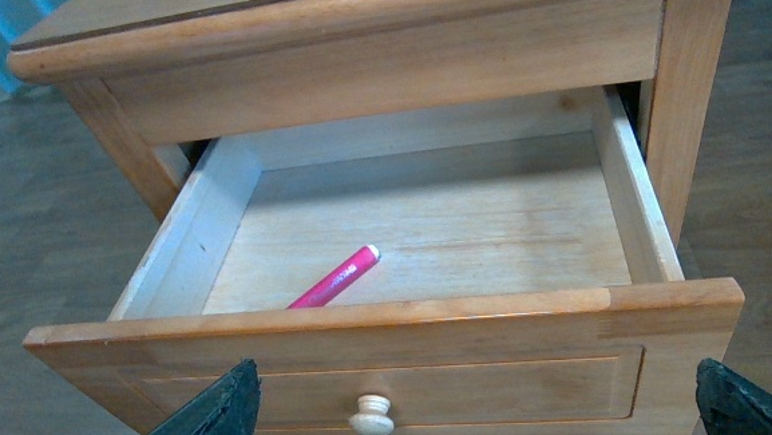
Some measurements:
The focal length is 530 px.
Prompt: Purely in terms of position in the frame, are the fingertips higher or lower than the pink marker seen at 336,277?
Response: lower

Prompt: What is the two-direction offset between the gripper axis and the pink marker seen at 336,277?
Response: 77 millimetres to the left / 153 millimetres down

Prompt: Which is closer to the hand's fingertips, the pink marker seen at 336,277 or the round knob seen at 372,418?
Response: the round knob

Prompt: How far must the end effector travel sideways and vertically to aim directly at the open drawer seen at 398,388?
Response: 23 millimetres to the left / 144 millimetres down

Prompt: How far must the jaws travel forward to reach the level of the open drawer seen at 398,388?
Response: ~144 millimetres

